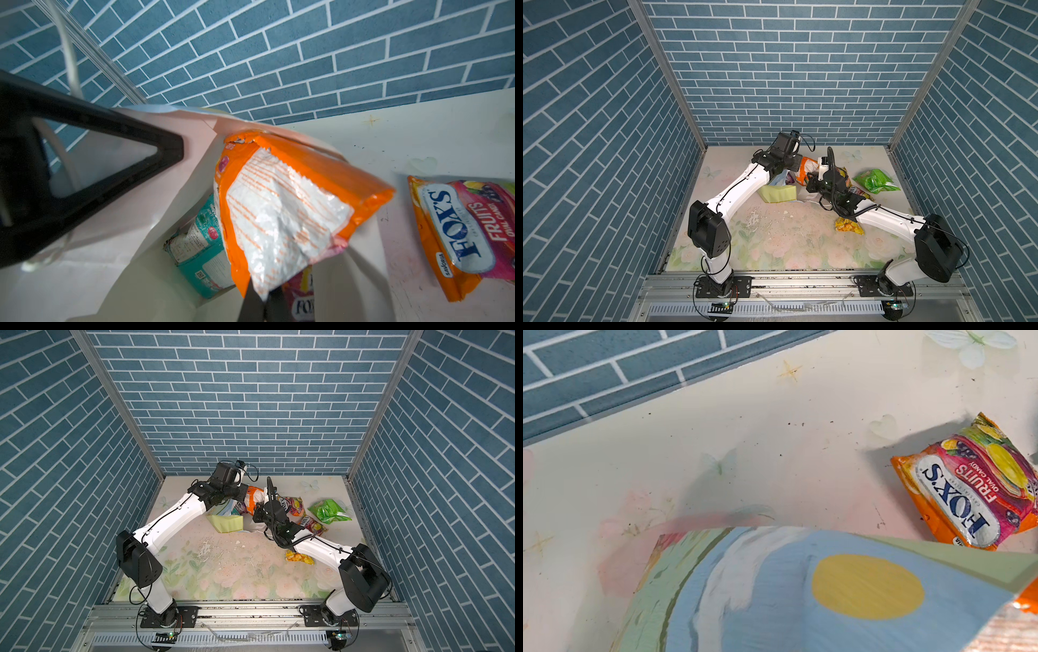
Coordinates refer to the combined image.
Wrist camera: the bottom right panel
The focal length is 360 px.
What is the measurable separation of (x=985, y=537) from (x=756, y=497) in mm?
228

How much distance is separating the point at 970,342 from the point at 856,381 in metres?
0.170

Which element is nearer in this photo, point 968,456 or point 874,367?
point 968,456

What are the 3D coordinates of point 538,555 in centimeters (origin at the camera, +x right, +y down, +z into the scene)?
(-24.4, 6.1, 38.4)

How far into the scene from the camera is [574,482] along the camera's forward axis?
1.352 ft

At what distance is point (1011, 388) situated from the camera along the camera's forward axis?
430mm

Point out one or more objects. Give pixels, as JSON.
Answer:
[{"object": "paper bag", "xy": [750, 608]}]

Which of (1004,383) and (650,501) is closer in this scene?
(650,501)

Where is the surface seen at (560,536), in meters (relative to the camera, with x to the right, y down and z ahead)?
(-0.226, 0.044, 0.389)

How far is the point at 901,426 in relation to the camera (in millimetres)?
417

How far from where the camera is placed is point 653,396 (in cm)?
45.7

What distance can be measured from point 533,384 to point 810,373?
0.308 m

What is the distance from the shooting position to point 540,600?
0.366 m

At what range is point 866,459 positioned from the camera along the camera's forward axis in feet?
1.319

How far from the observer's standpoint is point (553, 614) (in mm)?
361

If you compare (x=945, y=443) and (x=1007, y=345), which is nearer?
(x=945, y=443)

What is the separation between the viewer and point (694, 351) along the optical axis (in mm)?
449

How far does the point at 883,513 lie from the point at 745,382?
22.8 cm
